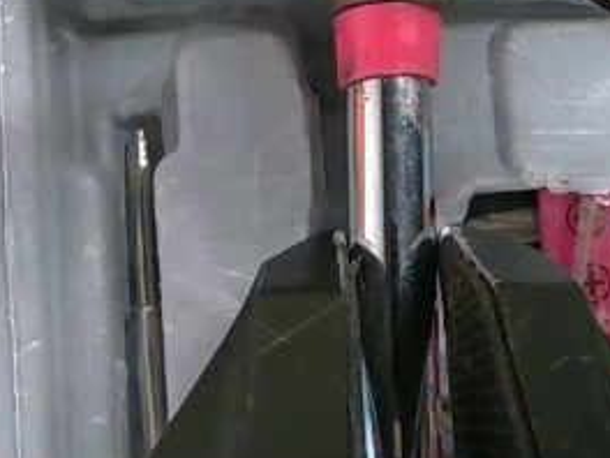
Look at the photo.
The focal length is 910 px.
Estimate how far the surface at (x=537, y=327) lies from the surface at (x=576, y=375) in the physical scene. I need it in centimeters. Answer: 0.6 cm
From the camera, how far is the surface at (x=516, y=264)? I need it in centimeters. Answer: 8.6 cm
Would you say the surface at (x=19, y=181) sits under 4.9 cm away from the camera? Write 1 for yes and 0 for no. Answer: 0
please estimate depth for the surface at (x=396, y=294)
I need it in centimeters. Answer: 10.5 cm
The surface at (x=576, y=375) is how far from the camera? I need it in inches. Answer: 2.8 in
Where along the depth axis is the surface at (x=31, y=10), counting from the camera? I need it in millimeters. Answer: 114 mm
